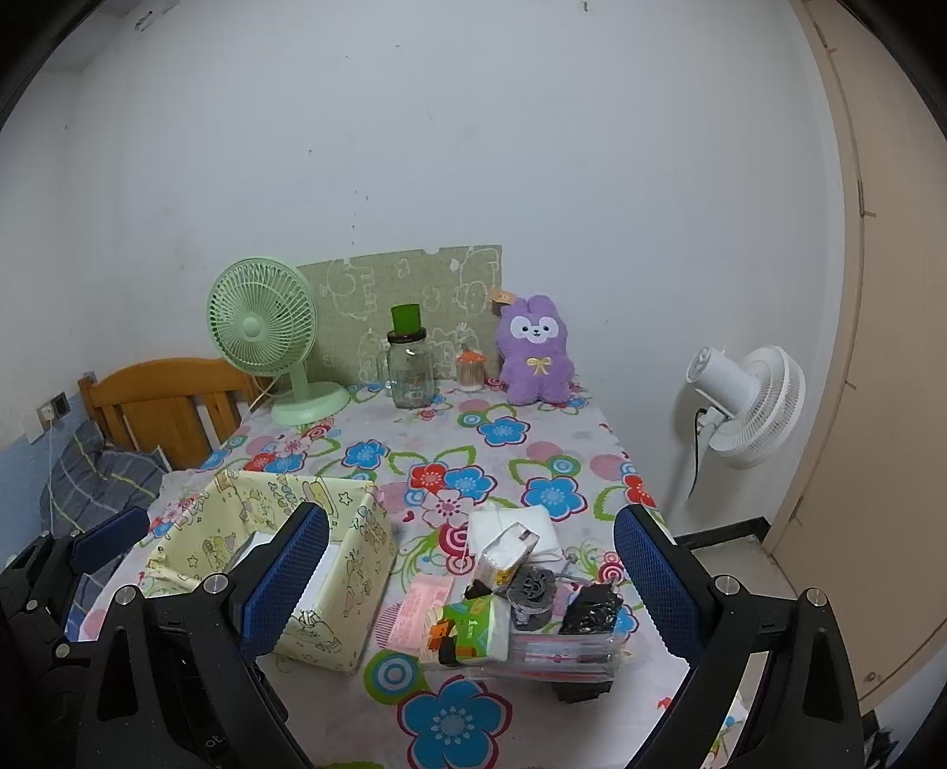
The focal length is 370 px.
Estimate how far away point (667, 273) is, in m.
0.687
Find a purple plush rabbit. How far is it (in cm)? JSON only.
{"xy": [537, 370], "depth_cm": 63.9}
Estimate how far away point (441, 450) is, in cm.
54.1
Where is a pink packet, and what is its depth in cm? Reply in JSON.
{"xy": [429, 591], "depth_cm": 30.7}
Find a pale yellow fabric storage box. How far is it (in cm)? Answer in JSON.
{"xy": [327, 631], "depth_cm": 19.9}
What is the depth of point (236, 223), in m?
0.630
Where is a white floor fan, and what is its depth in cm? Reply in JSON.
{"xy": [754, 396], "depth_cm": 58.8}
